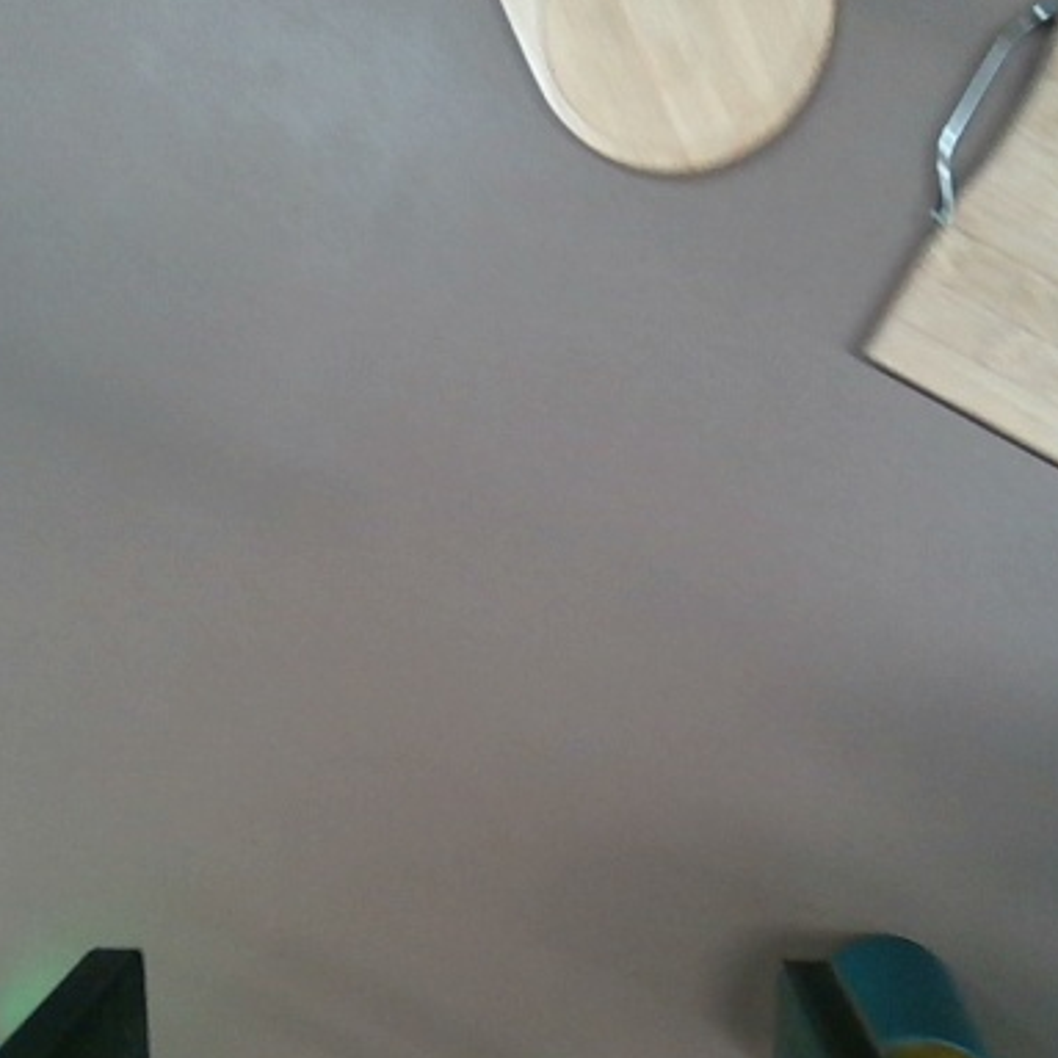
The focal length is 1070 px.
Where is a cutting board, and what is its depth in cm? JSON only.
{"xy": [678, 48], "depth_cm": 47.5}
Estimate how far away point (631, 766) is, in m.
0.56
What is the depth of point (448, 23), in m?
0.49
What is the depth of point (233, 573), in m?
0.57
